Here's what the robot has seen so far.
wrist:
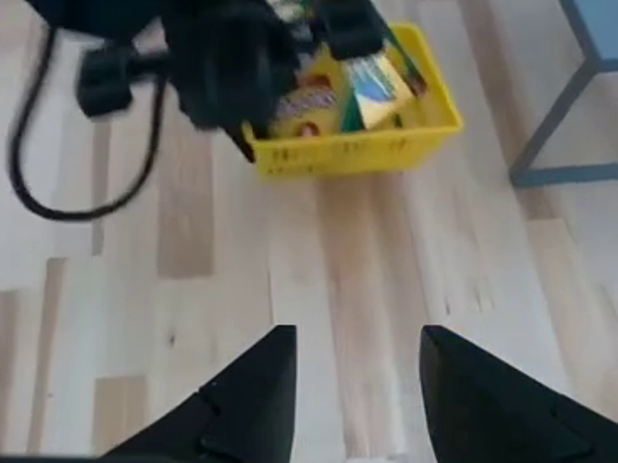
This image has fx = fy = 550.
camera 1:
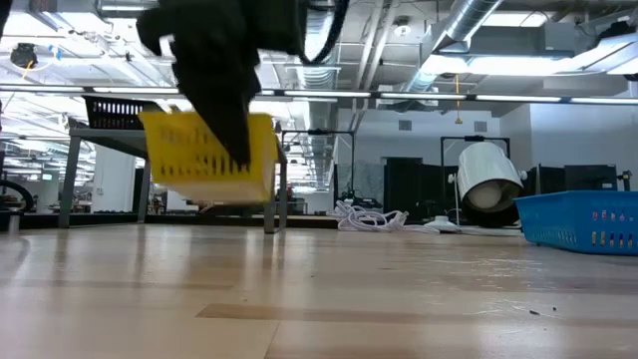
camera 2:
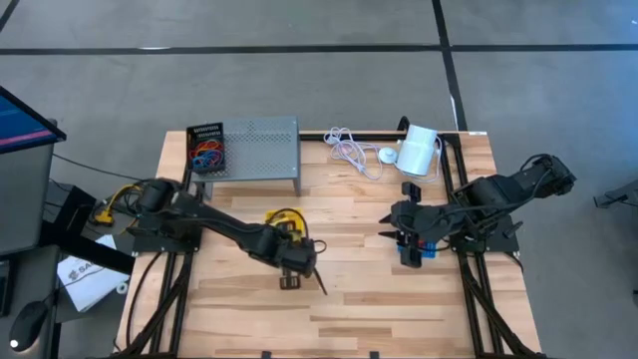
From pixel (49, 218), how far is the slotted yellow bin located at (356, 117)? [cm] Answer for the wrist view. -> About 26.5cm
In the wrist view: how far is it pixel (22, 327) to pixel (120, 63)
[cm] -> About 22.3cm
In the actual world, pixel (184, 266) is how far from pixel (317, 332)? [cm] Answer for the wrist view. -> About 11.9cm
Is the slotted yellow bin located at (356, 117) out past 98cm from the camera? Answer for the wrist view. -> Nope
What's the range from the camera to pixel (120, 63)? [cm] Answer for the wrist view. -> About 31.5cm
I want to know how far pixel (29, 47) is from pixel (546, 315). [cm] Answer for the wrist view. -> About 53.4cm
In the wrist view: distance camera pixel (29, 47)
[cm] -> About 53.5cm
